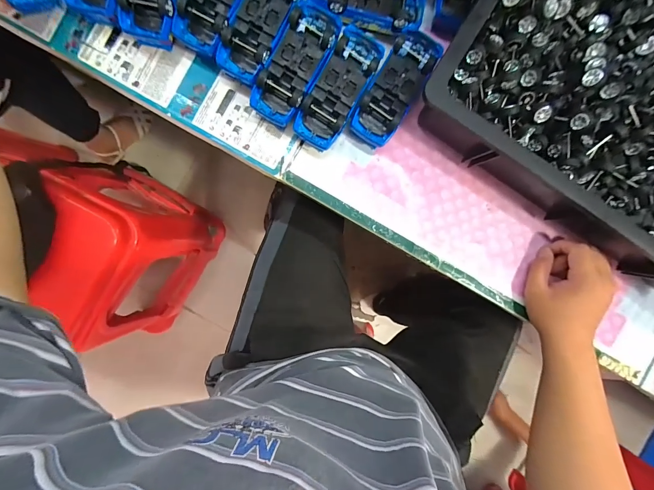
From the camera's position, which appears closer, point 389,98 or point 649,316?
point 389,98

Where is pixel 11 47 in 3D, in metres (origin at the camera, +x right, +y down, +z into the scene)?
(-0.646, -0.404, 0.650)

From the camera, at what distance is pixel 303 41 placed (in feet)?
1.162

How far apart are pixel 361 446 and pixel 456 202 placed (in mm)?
295

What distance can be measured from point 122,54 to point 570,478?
683 millimetres

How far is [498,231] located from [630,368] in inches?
10.60

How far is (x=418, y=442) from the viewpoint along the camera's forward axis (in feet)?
0.971

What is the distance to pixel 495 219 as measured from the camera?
1.342ft

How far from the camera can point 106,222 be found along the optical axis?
1.854 ft

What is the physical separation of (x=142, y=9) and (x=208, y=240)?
709mm

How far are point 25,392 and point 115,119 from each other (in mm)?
1083

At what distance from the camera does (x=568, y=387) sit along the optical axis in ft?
1.173

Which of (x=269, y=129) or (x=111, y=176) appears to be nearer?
(x=269, y=129)

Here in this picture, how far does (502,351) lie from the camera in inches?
22.93

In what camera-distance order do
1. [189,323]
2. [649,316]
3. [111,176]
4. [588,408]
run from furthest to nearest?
[189,323] → [111,176] → [649,316] → [588,408]

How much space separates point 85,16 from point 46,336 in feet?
1.165

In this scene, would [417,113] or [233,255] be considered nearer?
[417,113]

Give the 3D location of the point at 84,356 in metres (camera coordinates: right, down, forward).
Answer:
(-0.669, 0.309, 0.875)

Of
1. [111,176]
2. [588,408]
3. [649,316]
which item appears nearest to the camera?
[588,408]

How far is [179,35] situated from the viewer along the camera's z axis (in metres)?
0.356

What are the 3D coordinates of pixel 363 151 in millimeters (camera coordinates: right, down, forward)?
(46, -117, 397)

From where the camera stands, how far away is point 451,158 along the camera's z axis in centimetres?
40.5

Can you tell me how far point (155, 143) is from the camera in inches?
42.92
